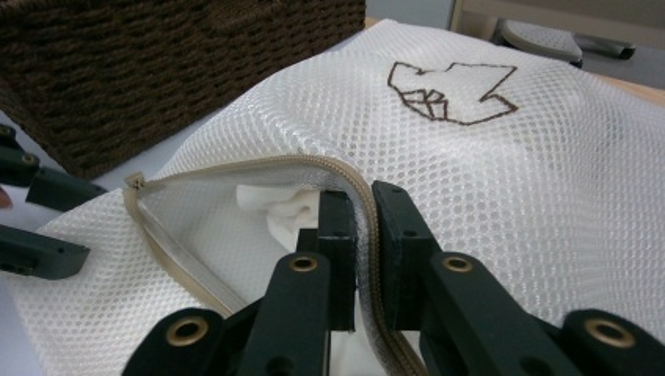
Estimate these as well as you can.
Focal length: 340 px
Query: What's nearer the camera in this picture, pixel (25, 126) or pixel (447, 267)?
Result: pixel (447, 267)
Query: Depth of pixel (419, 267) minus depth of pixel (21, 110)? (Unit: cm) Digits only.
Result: -15.8
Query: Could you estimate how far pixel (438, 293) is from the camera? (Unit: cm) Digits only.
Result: 6.3
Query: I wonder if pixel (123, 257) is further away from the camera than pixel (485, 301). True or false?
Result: true
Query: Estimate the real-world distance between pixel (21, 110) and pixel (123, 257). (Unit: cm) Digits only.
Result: 14.8
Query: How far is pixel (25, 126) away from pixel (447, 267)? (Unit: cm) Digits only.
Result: 34.2
